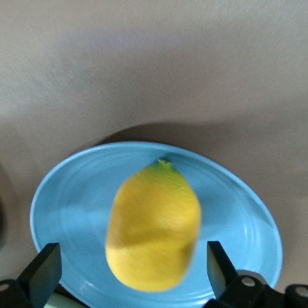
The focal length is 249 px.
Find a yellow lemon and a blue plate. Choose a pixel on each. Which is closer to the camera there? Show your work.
Yellow lemon: pixel (153, 225), depth ~ 15.2 cm
Blue plate: pixel (65, 205), depth ~ 21.9 cm
Comparison: 15.2 < 21.9
Answer: yellow lemon
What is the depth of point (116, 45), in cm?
16.6
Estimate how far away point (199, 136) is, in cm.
18.2
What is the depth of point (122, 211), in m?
0.158
